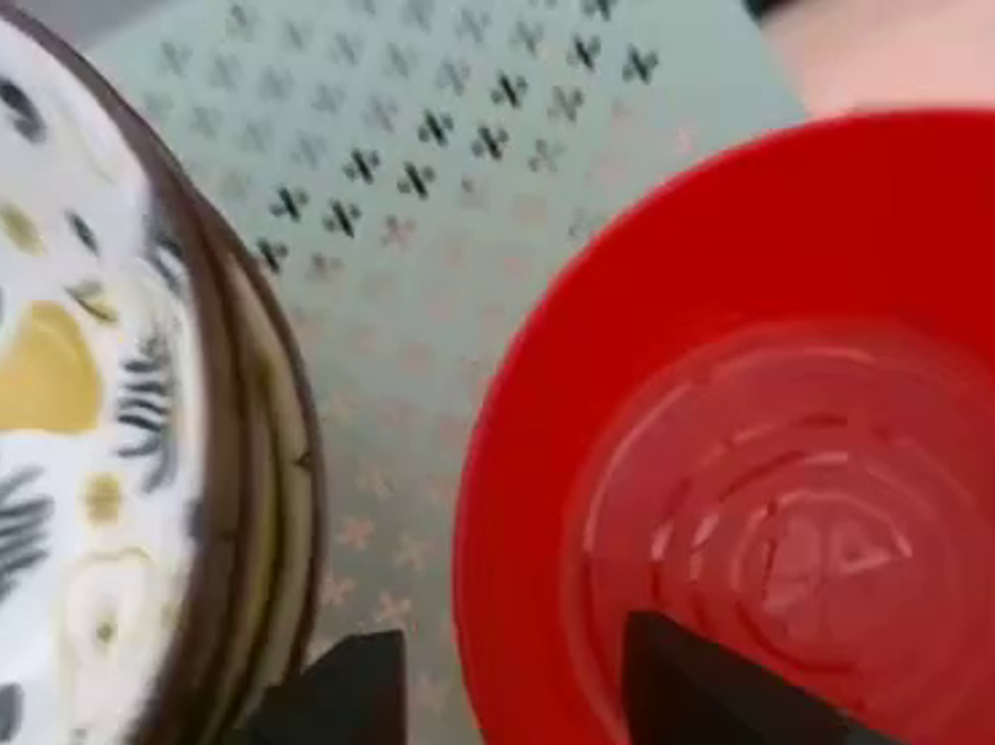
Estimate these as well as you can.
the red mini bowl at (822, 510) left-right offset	2.2 inches to the right
